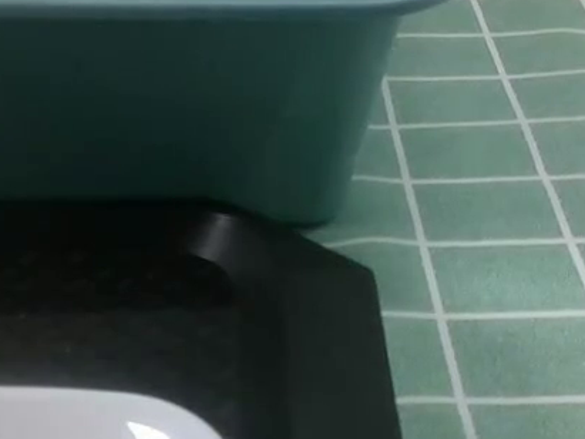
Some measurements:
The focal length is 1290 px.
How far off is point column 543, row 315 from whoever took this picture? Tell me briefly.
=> I'd estimate 39.3 cm.
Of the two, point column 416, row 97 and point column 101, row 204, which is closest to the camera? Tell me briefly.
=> Point column 101, row 204 is closer.
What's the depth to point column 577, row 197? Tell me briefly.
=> Looks like 45.2 cm.
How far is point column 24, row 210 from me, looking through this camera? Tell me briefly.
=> Roughly 40.8 cm from the viewpoint.
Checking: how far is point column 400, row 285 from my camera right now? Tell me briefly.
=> Somewhere near 40.5 cm.
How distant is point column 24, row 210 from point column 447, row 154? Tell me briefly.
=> Close to 15.8 cm.
